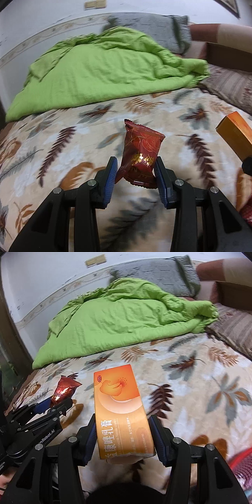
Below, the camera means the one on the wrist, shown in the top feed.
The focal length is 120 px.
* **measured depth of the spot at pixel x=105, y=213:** 6.0 in
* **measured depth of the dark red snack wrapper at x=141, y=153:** 3.9 in
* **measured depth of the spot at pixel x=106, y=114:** 16.8 in
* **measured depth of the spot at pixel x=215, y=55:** 23.7 in
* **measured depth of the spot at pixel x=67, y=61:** 20.8 in
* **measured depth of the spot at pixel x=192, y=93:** 20.7 in
